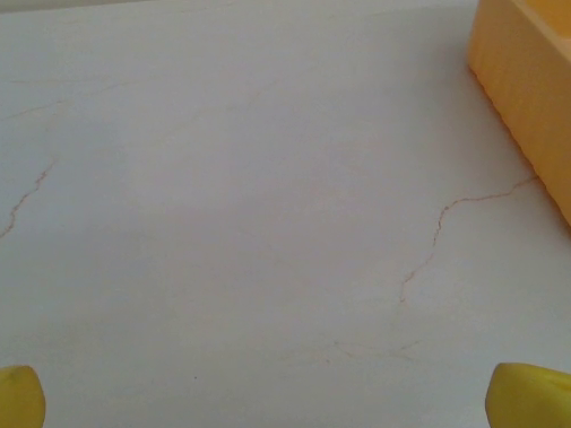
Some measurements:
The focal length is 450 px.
Q: Taking pixel 517,348 as the closer one, how much farther is pixel 45,84?
A: Pixel 45,84 is 117 mm farther back.
Q: Taking pixel 432,341 as the closer one, how much farther is pixel 363,115?
A: Pixel 363,115 is 104 mm farther back.
Q: Taking pixel 235,391 as the closer one, how much farther is pixel 200,12?
A: Pixel 200,12 is 217 mm farther back.
